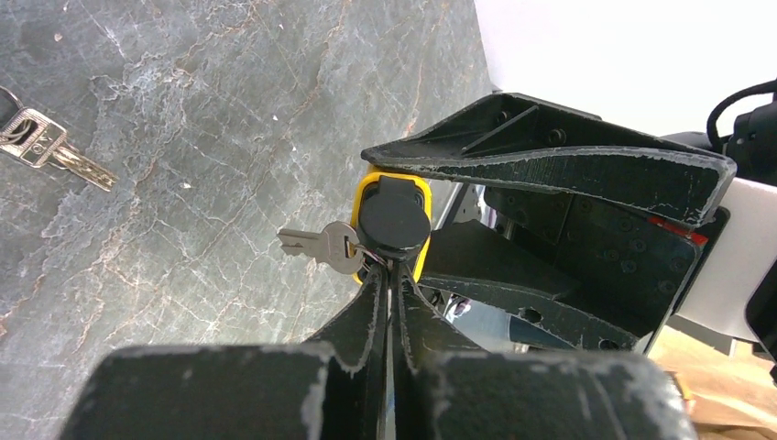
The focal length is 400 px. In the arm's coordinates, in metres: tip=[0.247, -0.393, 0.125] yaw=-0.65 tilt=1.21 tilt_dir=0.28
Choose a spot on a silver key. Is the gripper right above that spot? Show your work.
Silver key: pixel (330, 247)
Where the gripper would land: (207, 252)
Gap right in the picture ~ -0.009 m (as if seen from straight overhead; perspective puts the point's pixel right of the landing spot)
Gap up in the picture ~ 0.008 m
Picture right, in the arm's axes = (cos(yaw), sin(yaw)) = (cos(-0.65), sin(-0.65)) = (0.796, -0.605)
Picture up, in the arm's axes = (-sin(yaw), cos(yaw)) = (0.605, 0.796)
Move = gap right * picture right + gap up * picture up = -0.009 * (0.796, -0.605) + 0.008 * (0.605, 0.796) = (-0.002, 0.012) m
Goal = tip + move = (0.247, -0.393) + (-0.002, 0.012) = (0.245, -0.381) m
Length of the move = sqrt((-0.002)**2 + 0.012**2) = 0.012 m
Lined up (within 0.02 m)? 0.012 < 0.02, so yes
